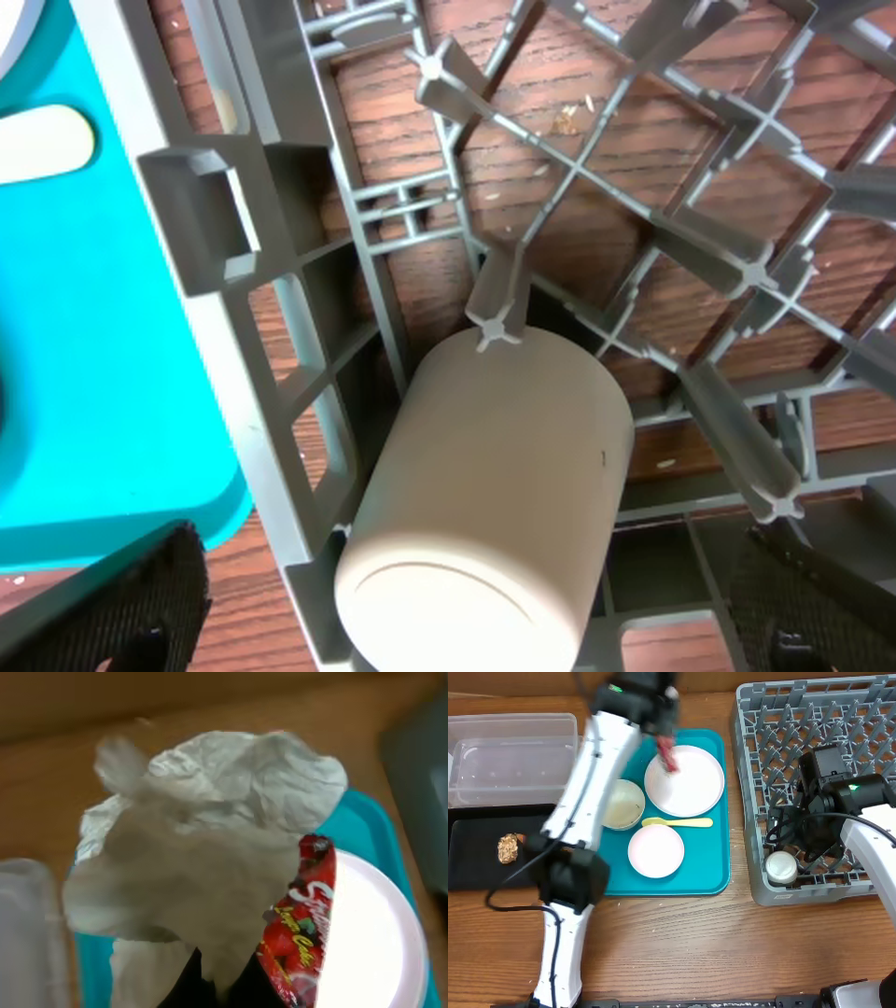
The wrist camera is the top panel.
Input: State the distance between the gripper fingertips and the white cup at [492, 505]. I need it in m. Leave out the unit.
Output: 0.038
